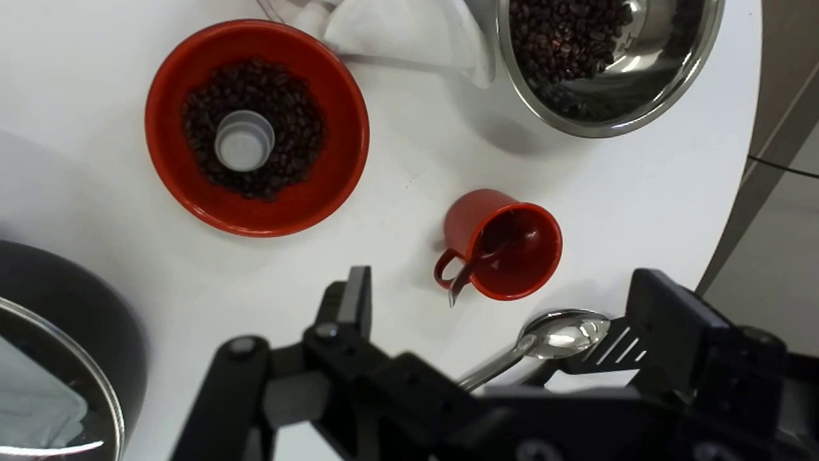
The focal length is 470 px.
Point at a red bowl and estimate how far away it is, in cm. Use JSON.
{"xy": [234, 40], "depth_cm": 35.0}
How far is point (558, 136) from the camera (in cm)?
47.1
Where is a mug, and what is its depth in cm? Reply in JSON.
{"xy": [527, 260], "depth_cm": 45.4}
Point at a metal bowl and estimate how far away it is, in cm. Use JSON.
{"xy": [601, 106], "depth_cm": 41.3}
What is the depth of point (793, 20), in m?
1.322
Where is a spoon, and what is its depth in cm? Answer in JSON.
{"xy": [564, 331], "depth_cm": 51.7}
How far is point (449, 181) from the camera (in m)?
0.461
